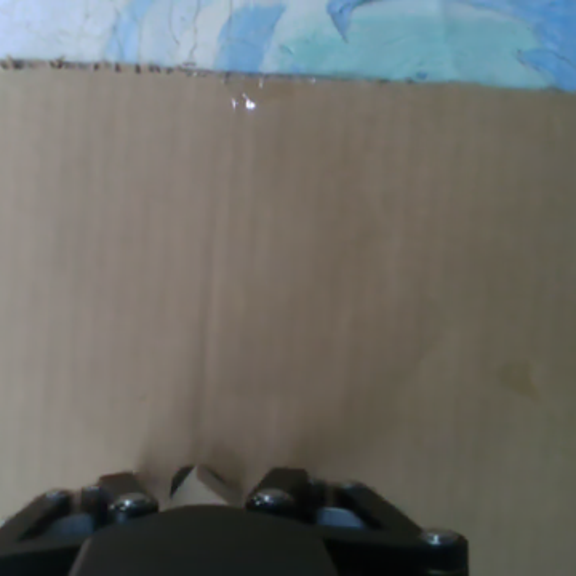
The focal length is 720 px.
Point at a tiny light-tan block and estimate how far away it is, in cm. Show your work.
Position in the image: (208, 479)
Edges: (171, 488), (233, 485)
Span in pixels = √((233 − 171)² + (488 − 485)²) = 62 px
Actual span ≈ 2.3 cm
Distance = focal length × actual span / span in pixels = 720 × 2.3 / 62 = 26.7 cm
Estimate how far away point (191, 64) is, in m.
0.27
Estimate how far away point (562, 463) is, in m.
0.26
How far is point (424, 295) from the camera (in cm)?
26.3
